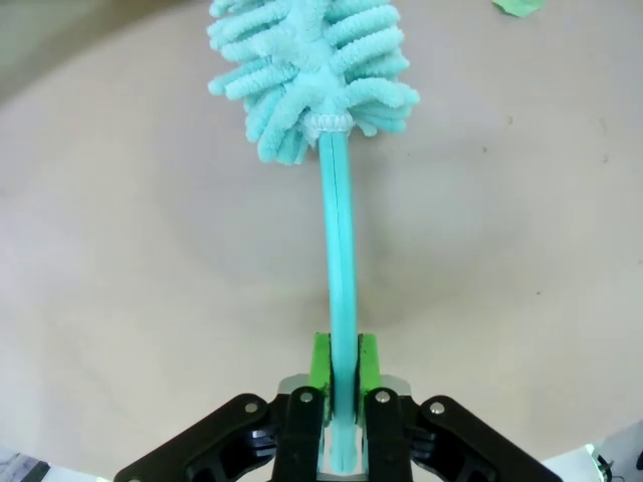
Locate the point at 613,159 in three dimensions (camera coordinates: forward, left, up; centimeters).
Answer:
(18.9, -20.6, 6.3)

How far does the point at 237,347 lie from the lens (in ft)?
0.806

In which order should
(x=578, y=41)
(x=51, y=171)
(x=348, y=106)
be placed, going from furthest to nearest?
1. (x=51, y=171)
2. (x=578, y=41)
3. (x=348, y=106)

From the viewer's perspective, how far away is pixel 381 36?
12.3cm

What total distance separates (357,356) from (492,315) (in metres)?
0.141

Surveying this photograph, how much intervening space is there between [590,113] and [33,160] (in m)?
0.423

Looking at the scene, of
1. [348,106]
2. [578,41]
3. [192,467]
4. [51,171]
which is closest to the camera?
[192,467]

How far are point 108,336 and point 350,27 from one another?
0.279 meters

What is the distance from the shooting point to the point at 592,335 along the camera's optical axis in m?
0.220

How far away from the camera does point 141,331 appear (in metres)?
0.252

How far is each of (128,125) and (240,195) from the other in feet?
0.320

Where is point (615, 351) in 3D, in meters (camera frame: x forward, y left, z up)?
(0.221, -0.245, -0.086)

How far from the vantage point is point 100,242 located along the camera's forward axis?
238 mm

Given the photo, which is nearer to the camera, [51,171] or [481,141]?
[481,141]

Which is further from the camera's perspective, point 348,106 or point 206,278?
point 206,278

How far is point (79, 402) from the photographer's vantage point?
28.2 cm

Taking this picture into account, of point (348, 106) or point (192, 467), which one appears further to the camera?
point (348, 106)

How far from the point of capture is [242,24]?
0.417 feet

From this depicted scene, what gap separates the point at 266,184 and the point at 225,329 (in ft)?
0.344

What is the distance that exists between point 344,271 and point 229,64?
0.157 meters

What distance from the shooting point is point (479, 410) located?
24.2cm

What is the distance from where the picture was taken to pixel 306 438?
0.282 ft

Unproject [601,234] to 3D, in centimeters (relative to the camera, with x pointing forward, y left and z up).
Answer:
(20.3, -19.9, 1.0)
